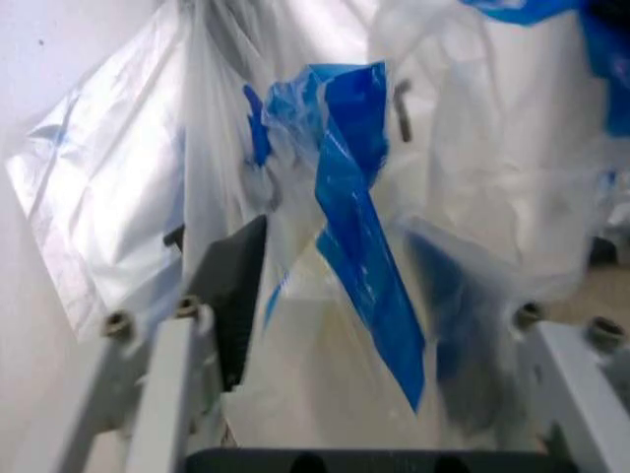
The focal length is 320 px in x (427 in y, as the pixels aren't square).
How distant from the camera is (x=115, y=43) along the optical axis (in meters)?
0.234

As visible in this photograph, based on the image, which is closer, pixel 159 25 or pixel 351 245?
pixel 351 245

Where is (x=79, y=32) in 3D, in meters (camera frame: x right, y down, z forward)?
(-0.165, -0.110, 0.223)

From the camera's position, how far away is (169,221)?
208 millimetres

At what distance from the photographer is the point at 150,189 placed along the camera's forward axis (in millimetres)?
201

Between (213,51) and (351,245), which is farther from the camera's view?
(213,51)

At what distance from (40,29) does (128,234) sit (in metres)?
0.128

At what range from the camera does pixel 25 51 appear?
0.696ft

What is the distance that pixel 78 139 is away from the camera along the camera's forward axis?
19.2cm

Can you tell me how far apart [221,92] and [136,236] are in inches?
3.90

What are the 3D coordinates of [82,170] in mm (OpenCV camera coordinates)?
(-136, -30, 186)

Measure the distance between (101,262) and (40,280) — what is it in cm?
9.6

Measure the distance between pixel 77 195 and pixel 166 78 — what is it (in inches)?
3.06

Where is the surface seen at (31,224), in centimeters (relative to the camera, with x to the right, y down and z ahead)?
(-20.4, -0.9, 22.9)

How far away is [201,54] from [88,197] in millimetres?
103

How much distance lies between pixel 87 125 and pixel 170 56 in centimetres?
6.2

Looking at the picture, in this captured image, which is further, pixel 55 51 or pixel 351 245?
pixel 55 51

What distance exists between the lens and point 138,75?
20.6cm

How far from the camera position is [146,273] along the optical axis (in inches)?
7.82

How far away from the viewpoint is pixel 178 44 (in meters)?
0.216

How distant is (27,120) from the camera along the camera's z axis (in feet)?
0.716
